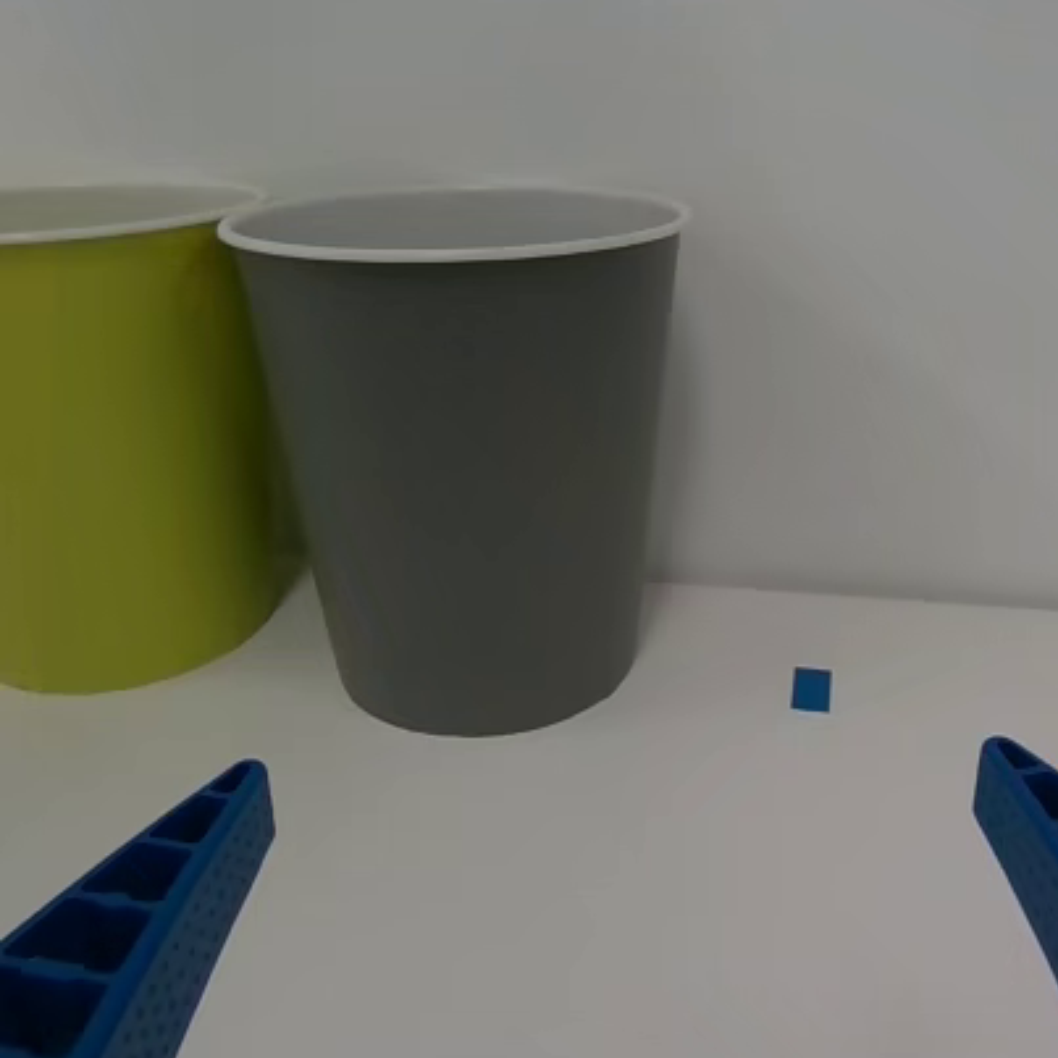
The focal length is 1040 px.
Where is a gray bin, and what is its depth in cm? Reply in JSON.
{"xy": [471, 437], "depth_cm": 41.5}
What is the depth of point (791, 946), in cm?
37.0
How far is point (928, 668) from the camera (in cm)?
54.0
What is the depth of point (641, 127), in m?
0.536
